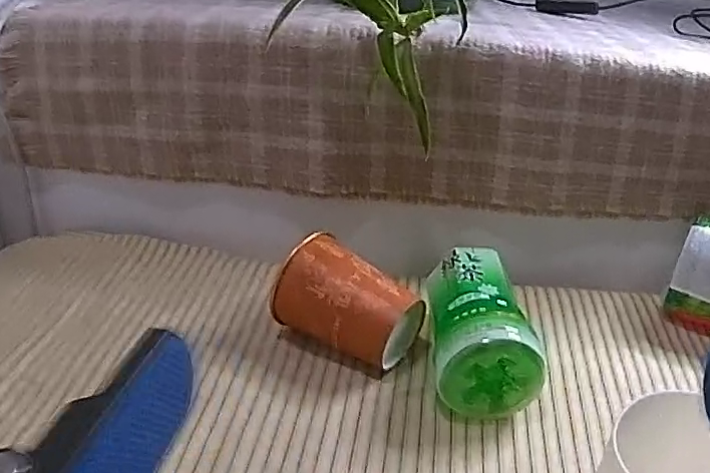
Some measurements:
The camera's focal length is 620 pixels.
Estimate the distance that separates the orange paper cup located at (332, 297) and the green bottle located at (488, 351).
A. 0.223 m B. 0.995 m C. 0.105 m D. 0.471 m
Answer: C
Between the striped cloth located at (611, 115) and the orange paper cup located at (332, 297), which is at greater depth?
A. the striped cloth B. the orange paper cup
Answer: A
What does the green bottle measure across?
A. 0.027 m B. 0.058 m
Answer: B
